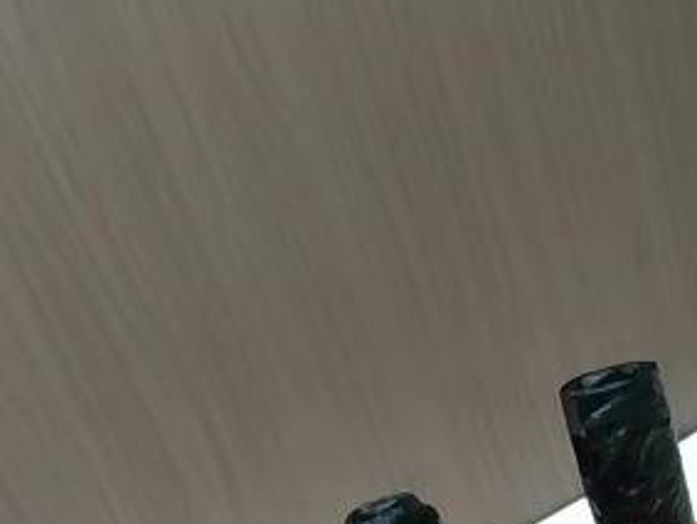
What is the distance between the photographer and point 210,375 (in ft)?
1.828

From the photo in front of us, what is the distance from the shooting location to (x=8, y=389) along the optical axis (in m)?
0.524

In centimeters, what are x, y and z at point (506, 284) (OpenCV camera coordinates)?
(10.1, 1.4, 61.2)

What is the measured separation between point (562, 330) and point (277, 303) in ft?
0.634

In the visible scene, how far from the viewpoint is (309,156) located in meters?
0.561

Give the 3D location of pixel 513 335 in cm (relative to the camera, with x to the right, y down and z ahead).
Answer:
(10.7, 4.8, 61.7)

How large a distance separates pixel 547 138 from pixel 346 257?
0.151 meters

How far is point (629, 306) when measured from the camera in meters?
0.645

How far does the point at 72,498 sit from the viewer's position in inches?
21.27

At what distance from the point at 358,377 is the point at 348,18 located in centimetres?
20.8

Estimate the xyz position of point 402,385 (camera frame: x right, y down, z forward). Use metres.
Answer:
(0.034, 0.076, 0.596)

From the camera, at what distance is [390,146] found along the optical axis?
575 mm

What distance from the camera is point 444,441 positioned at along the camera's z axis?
61.1 centimetres

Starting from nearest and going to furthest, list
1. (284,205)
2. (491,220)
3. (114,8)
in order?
(114,8) < (284,205) < (491,220)

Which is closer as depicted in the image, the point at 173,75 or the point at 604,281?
the point at 173,75

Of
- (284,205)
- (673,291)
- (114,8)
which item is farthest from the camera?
(673,291)

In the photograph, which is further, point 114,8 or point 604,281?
point 604,281

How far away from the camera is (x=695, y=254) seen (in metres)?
0.657

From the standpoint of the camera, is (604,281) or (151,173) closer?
(151,173)

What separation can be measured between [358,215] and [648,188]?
20.6cm

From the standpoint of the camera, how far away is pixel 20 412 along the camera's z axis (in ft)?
1.730

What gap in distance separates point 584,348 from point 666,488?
0.228 metres

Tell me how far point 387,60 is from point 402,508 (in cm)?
28.2
